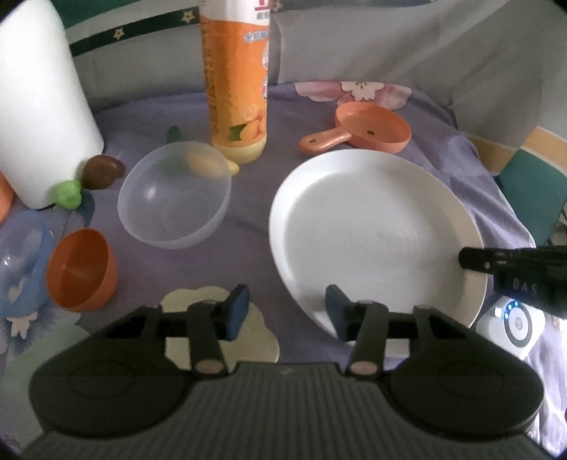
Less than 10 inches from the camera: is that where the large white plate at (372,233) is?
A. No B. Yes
B. Yes

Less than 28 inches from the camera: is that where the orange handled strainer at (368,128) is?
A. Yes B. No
A. Yes

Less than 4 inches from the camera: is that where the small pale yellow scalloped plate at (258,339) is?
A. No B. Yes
A. No

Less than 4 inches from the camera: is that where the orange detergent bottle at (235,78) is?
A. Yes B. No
B. No

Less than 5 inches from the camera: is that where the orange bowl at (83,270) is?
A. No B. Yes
A. No

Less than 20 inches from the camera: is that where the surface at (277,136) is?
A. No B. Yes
B. Yes

